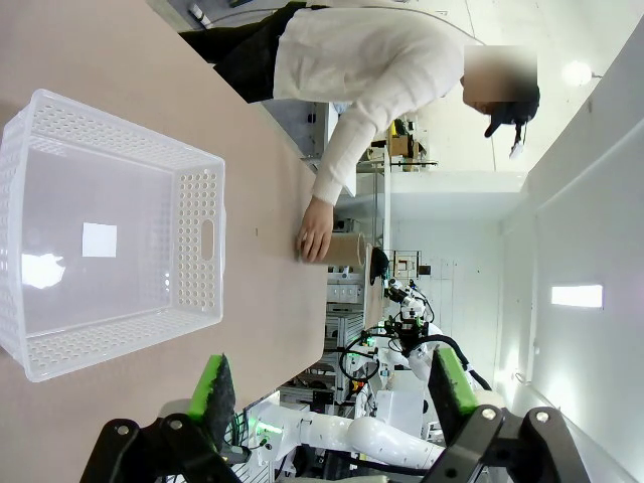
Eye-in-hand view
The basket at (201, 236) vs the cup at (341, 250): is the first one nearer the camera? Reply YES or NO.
YES
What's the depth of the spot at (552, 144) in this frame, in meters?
roughly 3.191 m
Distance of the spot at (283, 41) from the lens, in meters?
roughly 0.933 m
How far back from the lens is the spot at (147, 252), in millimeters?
roughly 414 mm
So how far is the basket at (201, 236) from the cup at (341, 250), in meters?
roughly 0.558 m
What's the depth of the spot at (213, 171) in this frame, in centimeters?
roughly 44.6 cm
